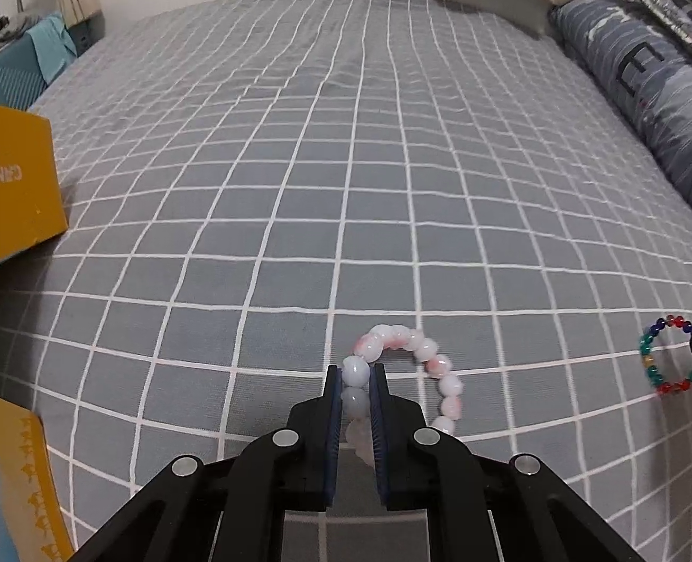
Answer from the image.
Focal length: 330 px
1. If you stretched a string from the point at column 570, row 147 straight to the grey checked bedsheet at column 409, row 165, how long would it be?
around 28.1 cm
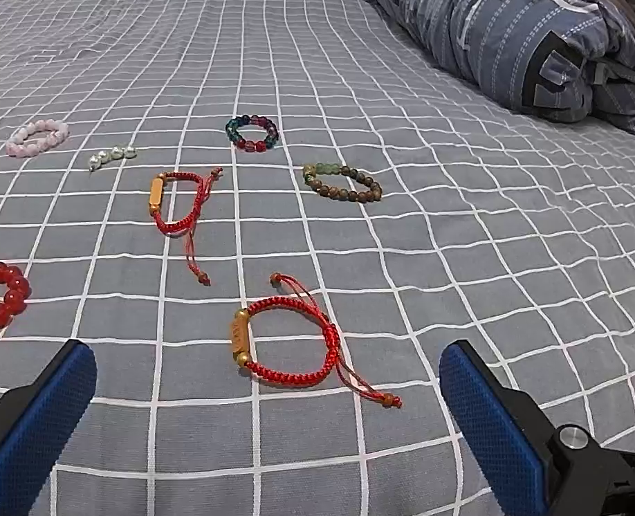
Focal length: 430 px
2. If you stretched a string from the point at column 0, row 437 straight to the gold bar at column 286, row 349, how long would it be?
around 17.2 cm
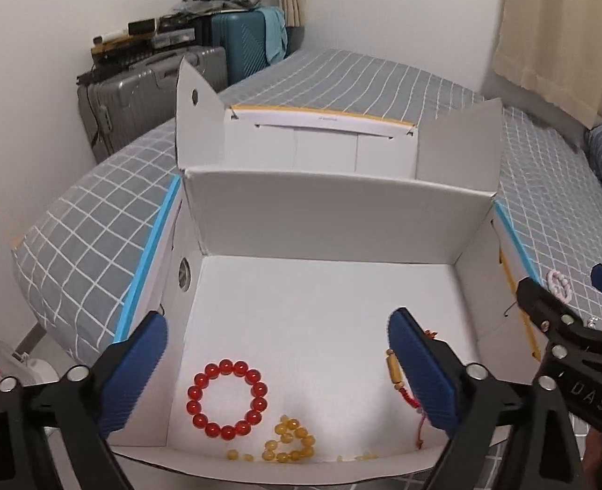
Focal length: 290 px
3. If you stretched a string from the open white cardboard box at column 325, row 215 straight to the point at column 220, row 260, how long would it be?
around 13.4 cm
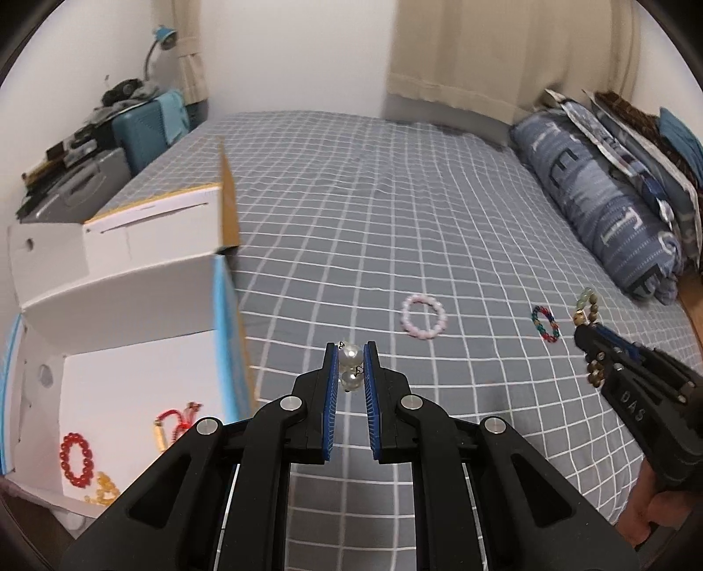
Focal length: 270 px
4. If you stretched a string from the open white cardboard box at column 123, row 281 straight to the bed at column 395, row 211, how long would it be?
around 52.0 cm
